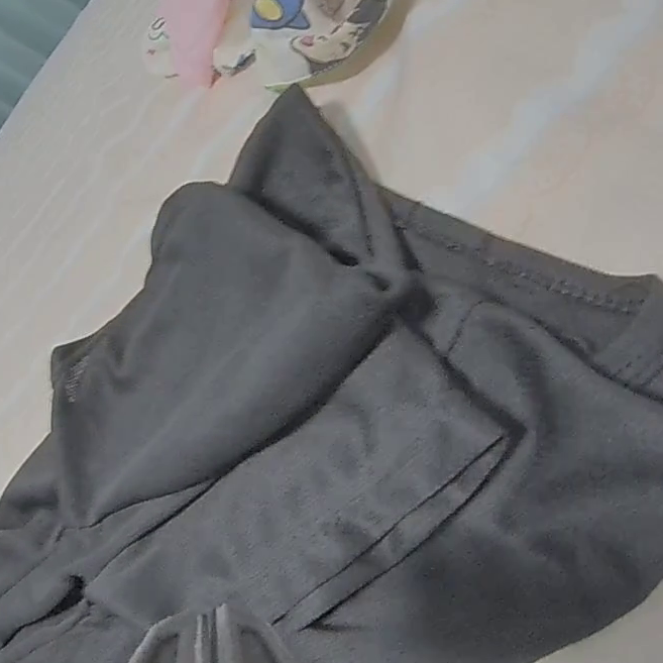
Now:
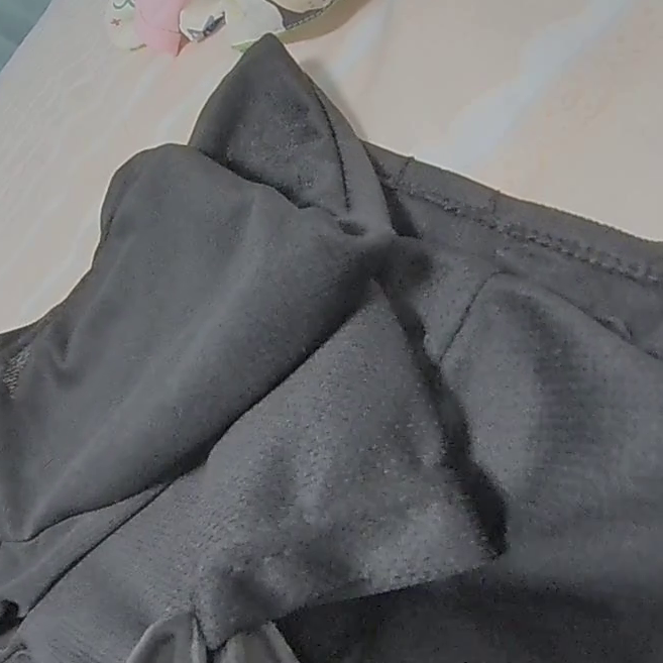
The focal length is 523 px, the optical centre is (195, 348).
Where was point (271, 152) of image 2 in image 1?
[300, 192]
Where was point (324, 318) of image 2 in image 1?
[347, 340]
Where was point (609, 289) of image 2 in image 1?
[572, 317]
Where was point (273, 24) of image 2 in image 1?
[300, 72]
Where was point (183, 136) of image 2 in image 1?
[222, 175]
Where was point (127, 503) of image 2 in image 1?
[189, 491]
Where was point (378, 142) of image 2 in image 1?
[391, 186]
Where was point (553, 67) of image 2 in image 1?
[539, 124]
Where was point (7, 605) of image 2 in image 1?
[74, 581]
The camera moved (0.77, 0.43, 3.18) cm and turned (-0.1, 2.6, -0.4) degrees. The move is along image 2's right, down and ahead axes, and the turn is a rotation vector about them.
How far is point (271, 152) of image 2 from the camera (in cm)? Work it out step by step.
Match in image 1: (300, 192)
Lens distortion: too large to triangulate
Estimated depth ≈ 16.3 cm
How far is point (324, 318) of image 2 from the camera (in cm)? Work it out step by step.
Match in image 1: (347, 340)
Lens distortion: small
Corrected for the turn = (347, 340) rotated by (0.1, -2.6, 0.4) degrees = (322, 340)
Parallax in y = 340 − 318 = 22 px
Pixels from centre = 340 − 348 = -8 px
Depth = (focal length × move down − pixels from centre × move ahead) ÷ parallax = (523 × 0.43 − (-8) × 3.18) ÷ 22 = (224.89 − (-25.44)) ÷ 22 = 250.33 ÷ 22 = 11.4 cm
